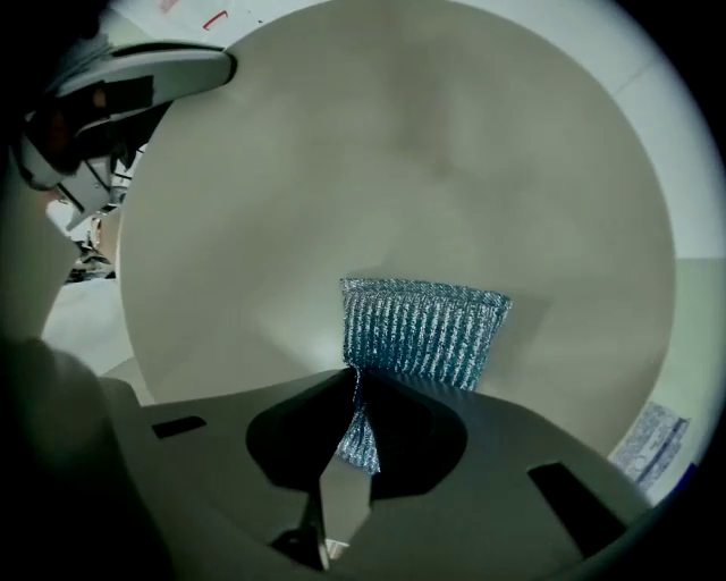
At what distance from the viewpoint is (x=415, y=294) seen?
0.112 meters

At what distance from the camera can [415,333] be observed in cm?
10.9

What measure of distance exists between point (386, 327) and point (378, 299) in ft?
0.066

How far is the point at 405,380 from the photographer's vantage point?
0.288 feet

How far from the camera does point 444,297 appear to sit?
0.107 meters

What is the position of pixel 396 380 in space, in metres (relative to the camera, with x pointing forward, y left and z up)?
(0.088, -0.018, -0.052)

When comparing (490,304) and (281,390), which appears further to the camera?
(490,304)

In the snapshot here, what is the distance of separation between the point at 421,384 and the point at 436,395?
17 mm

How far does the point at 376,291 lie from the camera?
0.117 m

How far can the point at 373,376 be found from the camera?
0.320ft

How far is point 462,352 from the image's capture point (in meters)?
0.102

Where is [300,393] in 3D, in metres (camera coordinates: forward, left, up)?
(0.067, 0.028, -0.047)

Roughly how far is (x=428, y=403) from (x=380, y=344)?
0.183 feet

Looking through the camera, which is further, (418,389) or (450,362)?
(450,362)

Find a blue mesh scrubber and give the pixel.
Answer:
(423, 329)

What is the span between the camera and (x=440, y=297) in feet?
0.352

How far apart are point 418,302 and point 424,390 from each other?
0.055 m
